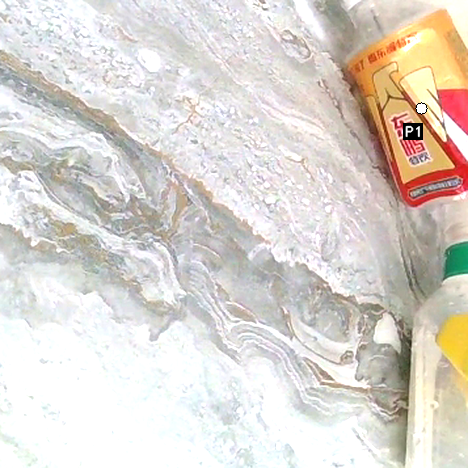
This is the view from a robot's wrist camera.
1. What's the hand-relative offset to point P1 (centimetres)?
9.5 to the right, 0.7 up and 19.1 forward
